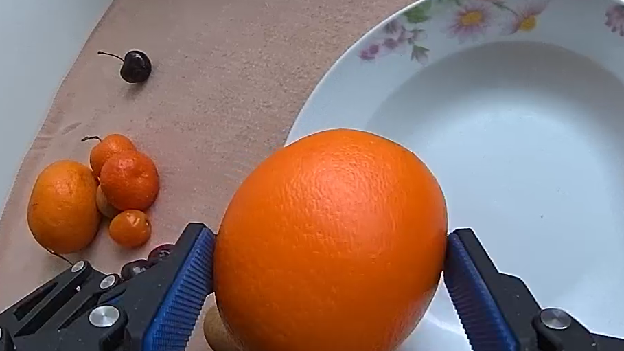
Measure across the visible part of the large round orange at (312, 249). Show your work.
Real size ≈ 6.1 cm
Opposite edges: (217, 230), (441, 276)
Size in pixels = sqrt((441 - 217)^2 + (276 - 230)^2) = 229 px
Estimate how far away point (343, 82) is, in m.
0.186
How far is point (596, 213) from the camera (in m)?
0.130
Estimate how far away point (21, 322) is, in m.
0.116
